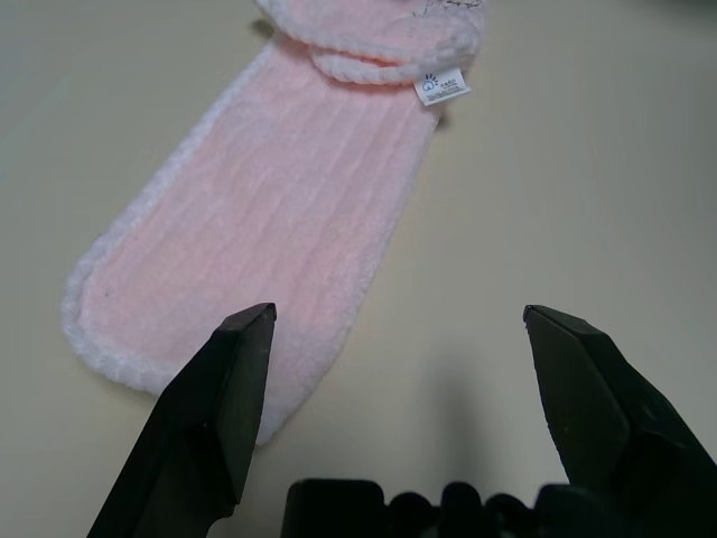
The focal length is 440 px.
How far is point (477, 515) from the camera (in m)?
0.06
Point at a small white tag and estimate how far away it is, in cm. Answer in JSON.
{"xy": [446, 84], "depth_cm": 24.5}
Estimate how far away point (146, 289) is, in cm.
18.0
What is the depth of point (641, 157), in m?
0.24
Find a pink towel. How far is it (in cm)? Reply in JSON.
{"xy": [275, 206], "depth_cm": 20.6}
